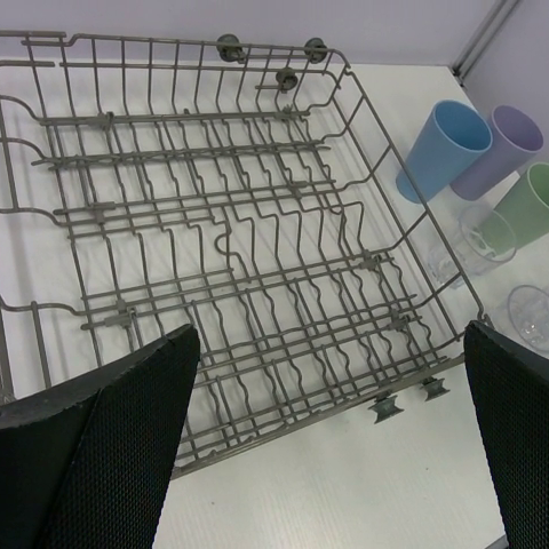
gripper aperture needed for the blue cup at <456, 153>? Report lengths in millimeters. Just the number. 76
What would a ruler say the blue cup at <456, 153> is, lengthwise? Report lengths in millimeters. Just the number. 116
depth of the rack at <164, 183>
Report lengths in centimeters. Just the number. 51.8
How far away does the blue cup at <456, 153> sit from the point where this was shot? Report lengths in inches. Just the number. 21.6
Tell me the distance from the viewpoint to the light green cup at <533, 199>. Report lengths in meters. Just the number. 0.552
